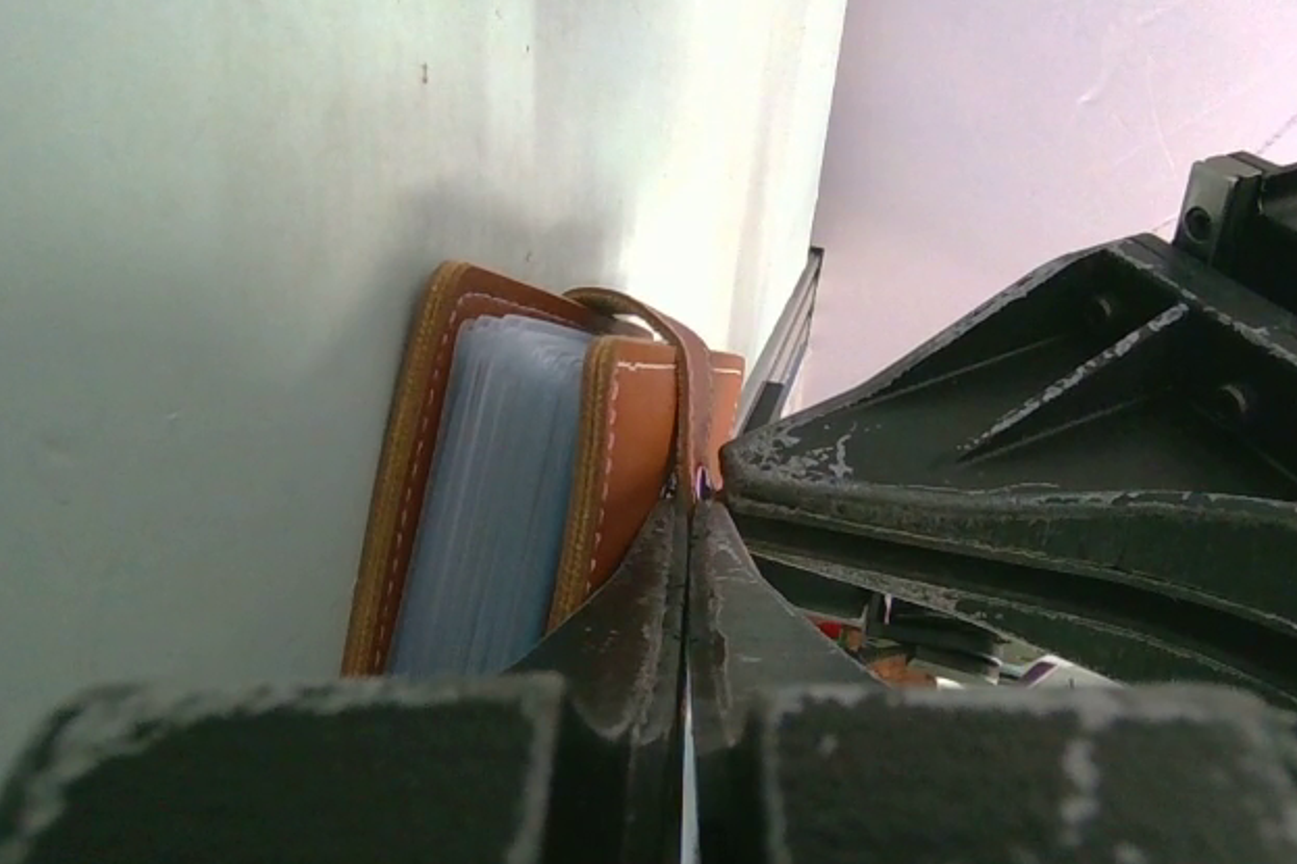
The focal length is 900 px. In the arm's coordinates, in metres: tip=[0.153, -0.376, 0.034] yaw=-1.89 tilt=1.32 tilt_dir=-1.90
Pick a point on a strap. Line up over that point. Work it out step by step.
Strap: pixel (694, 475)
Going straight down, the gripper lands at: (686, 522)
Offset right in the picture ≈ 0.003 m
Offset up in the picture ≈ 0.011 m
Picture right, in the arm's axes = (cos(yaw), sin(yaw)) = (cos(-1.89), sin(-1.89)) = (-0.314, -0.949)
Picture up, in the arm's axes = (-sin(yaw), cos(yaw)) = (0.949, -0.314)
Move = offset right × picture right + offset up × picture up = 0.003 × (-0.314, -0.949) + 0.011 × (0.949, -0.314) = (0.009, -0.006) m
Goal = tip + move = (0.153, -0.376) + (0.009, -0.006) = (0.162, -0.382) m
Distance to move = √(0.009² + (-0.006)²) = 0.011 m
Lined up already (within 0.02 m)? 0.011 < 0.02, so yes
